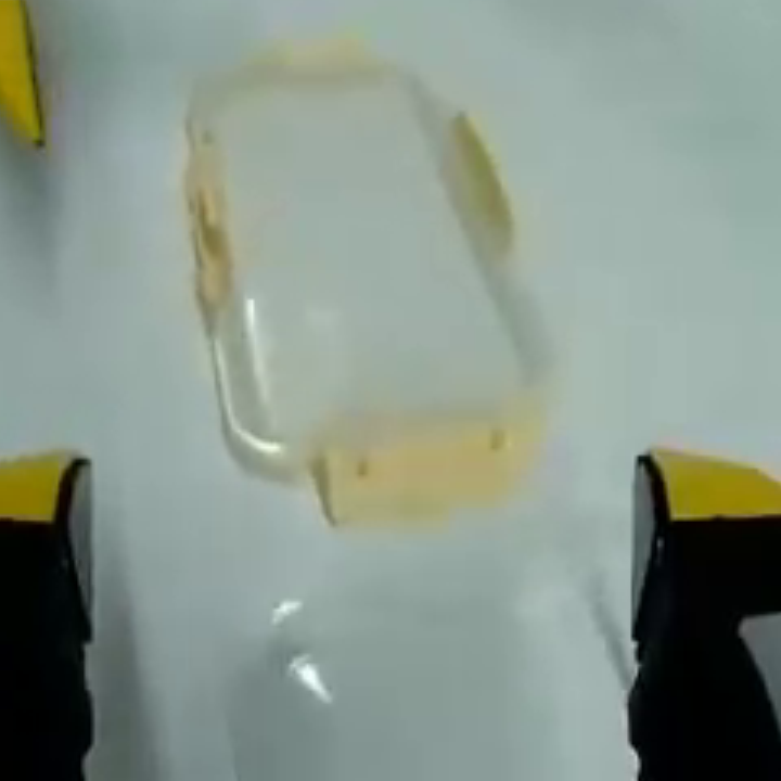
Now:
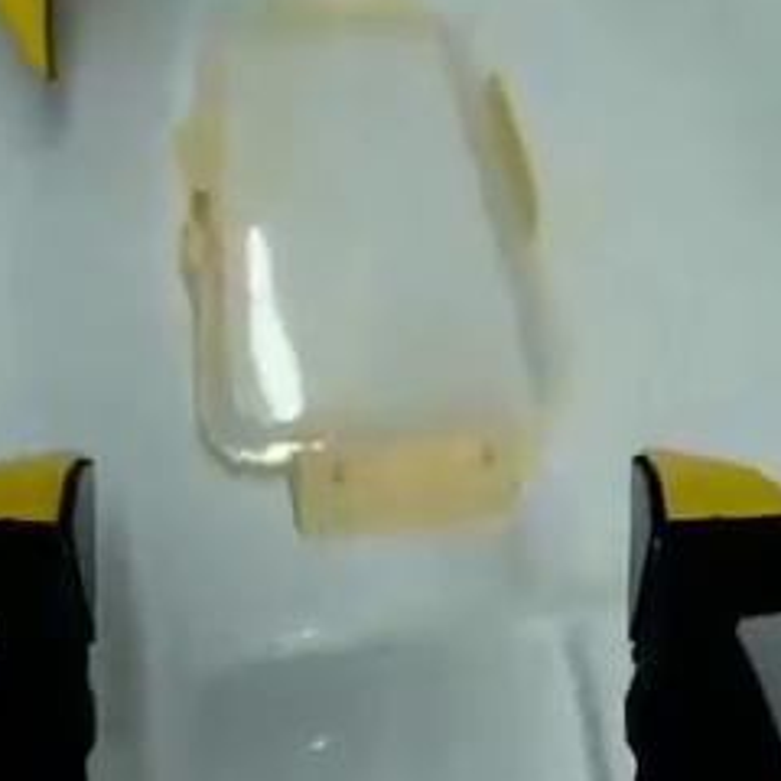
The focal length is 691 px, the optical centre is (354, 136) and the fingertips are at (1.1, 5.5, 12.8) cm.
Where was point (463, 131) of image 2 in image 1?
[436, 163]
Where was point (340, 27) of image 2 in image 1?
[314, 80]
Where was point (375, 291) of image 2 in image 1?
[372, 304]
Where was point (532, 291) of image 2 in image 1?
[513, 298]
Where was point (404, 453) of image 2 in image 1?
[422, 446]
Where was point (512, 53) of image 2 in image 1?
[475, 95]
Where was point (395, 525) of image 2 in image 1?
[417, 513]
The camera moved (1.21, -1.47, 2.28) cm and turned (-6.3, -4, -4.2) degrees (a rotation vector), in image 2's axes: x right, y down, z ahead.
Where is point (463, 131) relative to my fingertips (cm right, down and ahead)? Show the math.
Match in image 1: (436, 163)
Lens distortion: small
With the camera's turn undone = (436, 163) rotated by (6.3, 4, 4.2) degrees = (486, 95)
Disparity in y = 95 - 131 = -36 px
Pixels from centre = 95 - 136 = -41 px
Depth = (focal length * move down - pixels from centre * move ahead) / disparity = (691 * (-1.47) - (-41) * 2.28) / (-36) = (-1015.77 - (-93.48)) / (-36) = -922.29 / (-36) = 25.6 cm
Right of the camera = (x - centre x) * depth / focal length = (463 - 354) * 25.6 / 691 = 4.0 cm
Down from the camera = (y - centre y) * depth / focal length = (131 - 136) * 25.6 / 691 = -0.2 cm
From the fingertips = (right, down, depth) - fingertips = (4.0, -0.2, 25.6) - (1.1, 5.5, 12.8) = (2.9, -5.7, 12.8) cm
Between the fingers? no
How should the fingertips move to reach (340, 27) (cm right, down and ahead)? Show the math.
Match in image 1: (314, 80)
Lens distortion: small
With the camera's turn undone = (314, 80) rotated by (6.3, 4, 4.2) degrees = (369, 2)
Disparity in x = 369 - 340 = 29 px
Pixels from centre = 369 - 354 = 15 px
Depth = (focal length * move right - pixels from centre * move ahead) / disparity = (691 * 1.21 - 15 * 2.28) / 29 = (836.11 - 34.2) / 29 = 801.91 / 29 = 27.7 cm
Right of the camera = (x - centre x) * depth / focal length = (340 - 354) * 27.7 / 691 = -0.6 cm
Down from the camera = (y - centre y) * depth / focal length = (27 - 136) * 27.7 / 691 = -4.4 cm
From the fingertips = (right, down, depth) - fingertips = (-0.6, -4.4, 27.7) - (1.1, 5.5, 12.8) = (-1.7, -9.9, 14.9) cm
Between the fingers? no
